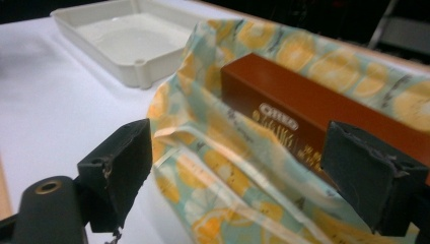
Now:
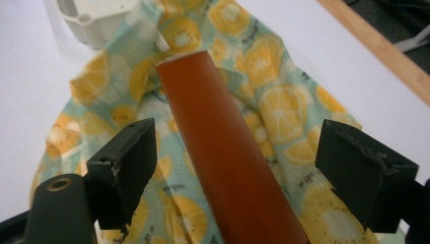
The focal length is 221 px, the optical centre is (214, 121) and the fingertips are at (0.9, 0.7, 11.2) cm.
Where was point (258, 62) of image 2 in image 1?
[291, 55]
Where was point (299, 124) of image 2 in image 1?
[354, 70]
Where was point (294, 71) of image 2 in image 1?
[328, 43]
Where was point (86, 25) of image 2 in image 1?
[142, 66]
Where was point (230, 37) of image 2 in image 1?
[258, 49]
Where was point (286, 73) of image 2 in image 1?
[322, 48]
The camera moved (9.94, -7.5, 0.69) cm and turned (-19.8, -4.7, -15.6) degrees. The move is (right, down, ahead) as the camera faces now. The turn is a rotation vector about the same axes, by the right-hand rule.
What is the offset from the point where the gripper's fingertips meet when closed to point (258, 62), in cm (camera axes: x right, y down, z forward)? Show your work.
Match in image 1: (291, 55)
Lens distortion: small
Corrected for the turn = (291, 55) rotated by (19.8, 4.7, 15.6) degrees = (357, -12)
Shift in x = 357 - 258 = 99 px
Pixels from centre = 357 - 214 = 143 px
Depth = (focal length · move right - pixels from centre · move ahead) / shift = (221 · 9.94 - 143 · 0.69) / 99 = (2196.74 - 98.67) / 99 = 2098.07 / 99 = 21.2 cm
Right of the camera = (x - centre x) · depth / focal length = (258 - 214) · 21.2 / 221 = 4.2 cm
Down from the camera = (y - centre y) · depth / focal length = (62 - 121) · 21.2 / 221 = -5.7 cm
Offset = (right, down, depth) - fingertips = (4.2, -5.7, 21.2) - (0.9, 0.7, 11.2) = (3.3, -6.4, 10.0) cm
Between the fingers? no
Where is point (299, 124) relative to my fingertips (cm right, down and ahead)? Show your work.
Match in image 1: (354, 70)
Lens distortion: small
Corrected for the turn = (354, 70) rotated by (19.8, 4.7, 15.6) degrees = (423, 27)
Shift in x = 423 - 299 = 124 px
Pixels from centre = 423 - 214 = 209 px
Depth = (focal length · move right - pixels from centre · move ahead) / shift = (221 · 9.94 - 209 · 0.69) / 124 = (2196.74 - 144.21) / 124 = 2052.53 / 124 = 16.6 cm
Right of the camera = (x - centre x) · depth / focal length = (299 - 214) · 16.6 / 221 = 6.4 cm
Down from the camera = (y - centre y) · depth / focal length = (124 - 121) · 16.6 / 221 = 0.2 cm
Offset = (right, down, depth) - fingertips = (6.4, 0.2, 16.6) - (0.9, 0.7, 11.2) = (5.5, -0.5, 5.4) cm
Between the fingers? no
